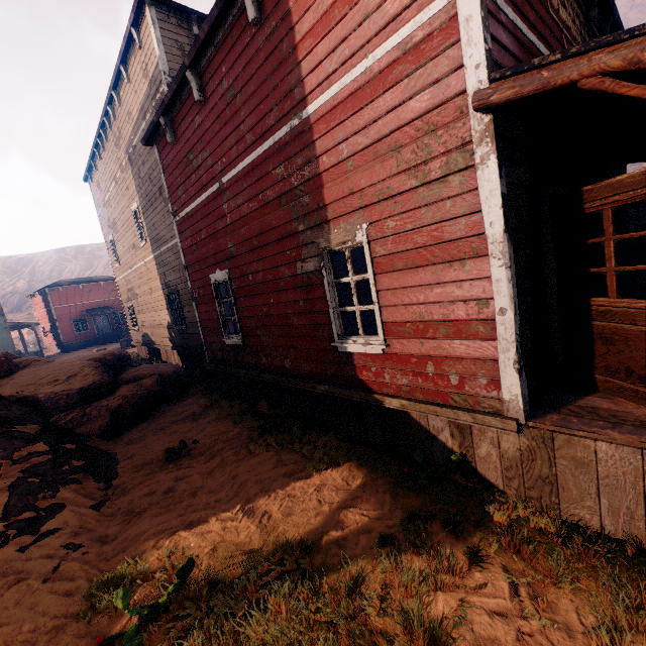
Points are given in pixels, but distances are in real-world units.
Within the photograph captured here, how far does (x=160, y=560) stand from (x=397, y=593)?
2656 mm

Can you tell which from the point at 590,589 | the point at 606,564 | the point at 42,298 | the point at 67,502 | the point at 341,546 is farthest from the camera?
the point at 42,298

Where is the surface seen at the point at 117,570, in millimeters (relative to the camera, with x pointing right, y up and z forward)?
(-2165, -2612, 3404)

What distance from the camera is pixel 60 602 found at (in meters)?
3.16

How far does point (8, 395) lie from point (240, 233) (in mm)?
6600

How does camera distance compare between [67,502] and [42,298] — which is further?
[42,298]

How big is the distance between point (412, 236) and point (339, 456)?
333 centimetres

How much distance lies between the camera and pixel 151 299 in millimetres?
15367

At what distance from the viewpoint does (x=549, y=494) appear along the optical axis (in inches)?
127

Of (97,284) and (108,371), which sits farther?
(97,284)

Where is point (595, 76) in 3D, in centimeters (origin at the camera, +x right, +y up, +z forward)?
(189, 171, 224)

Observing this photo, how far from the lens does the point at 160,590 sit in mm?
2982

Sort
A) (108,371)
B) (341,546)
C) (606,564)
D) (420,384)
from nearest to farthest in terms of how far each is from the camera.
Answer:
(606,564) → (341,546) → (420,384) → (108,371)

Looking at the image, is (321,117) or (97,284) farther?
(97,284)

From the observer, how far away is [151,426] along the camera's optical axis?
26.2 ft

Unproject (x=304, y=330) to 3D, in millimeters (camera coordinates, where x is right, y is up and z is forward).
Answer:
(-324, -131, 5602)

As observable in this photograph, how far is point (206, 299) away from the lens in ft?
27.5

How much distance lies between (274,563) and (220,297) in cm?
586

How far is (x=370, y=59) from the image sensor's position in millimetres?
3547

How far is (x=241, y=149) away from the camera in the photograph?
5707mm

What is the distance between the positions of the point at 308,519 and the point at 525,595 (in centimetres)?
222

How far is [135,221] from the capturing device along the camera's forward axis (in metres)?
14.3

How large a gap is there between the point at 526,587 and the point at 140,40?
48.1ft
